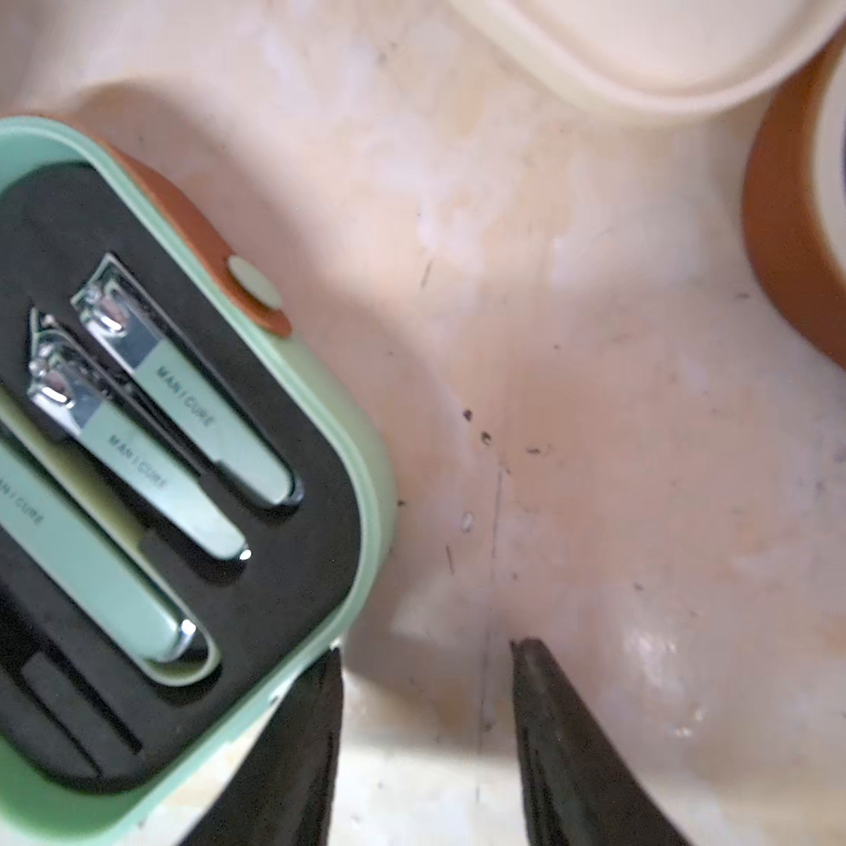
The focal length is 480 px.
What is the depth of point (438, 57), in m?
0.092
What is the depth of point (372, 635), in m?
0.105
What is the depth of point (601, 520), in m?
0.096
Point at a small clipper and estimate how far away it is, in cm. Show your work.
Location: (113, 304)
Edges: (89, 279), (279, 504)
Span in pixels = sqrt((279 - 89)^2 + (504 - 279)^2) = 294 px
Physical span ≈ 5.3 cm
Distance = focal length * physical span / span in pixels = 480 * 5.3 / 294 = 8.7 cm
